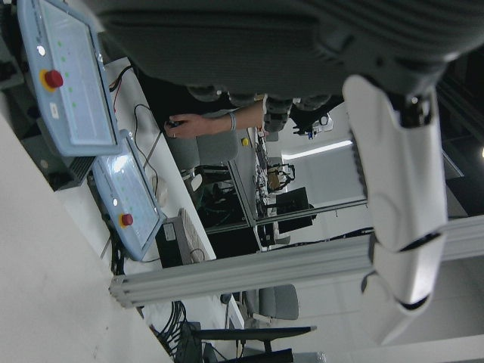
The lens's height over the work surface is 358 millimeters.
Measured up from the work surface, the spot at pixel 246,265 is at 278 millimeters.
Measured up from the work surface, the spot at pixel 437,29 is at 392 millimeters.
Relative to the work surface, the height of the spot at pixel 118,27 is 331 millimeters.
